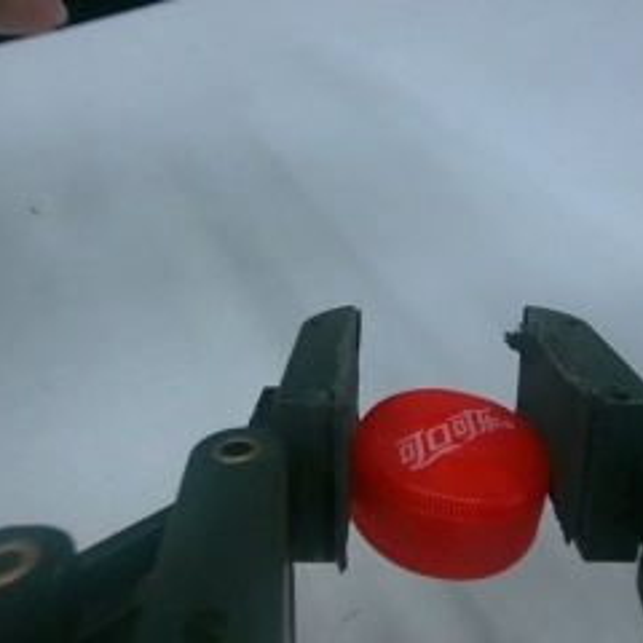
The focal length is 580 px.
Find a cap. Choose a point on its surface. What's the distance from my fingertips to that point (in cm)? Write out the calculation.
Where the fingertips would meet: at (433, 365), depth ≈ 11.2 cm
Cap: at (451, 483), depth ≈ 7.9 cm
Ahead = object depth - fingertip depth = 7.9 - 11.2 = -3.3 cm
Right of the fingertips ≈ 0.0 cm
Down from the fingertips ≈ 1.4 cm
Total distance = √(ahead² + right² + down²) = √((-3.3)² + 0.0² + 1.4²) = 3.6 cm
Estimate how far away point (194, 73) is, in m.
0.314
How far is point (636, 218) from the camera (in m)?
0.207
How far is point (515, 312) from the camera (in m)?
0.182
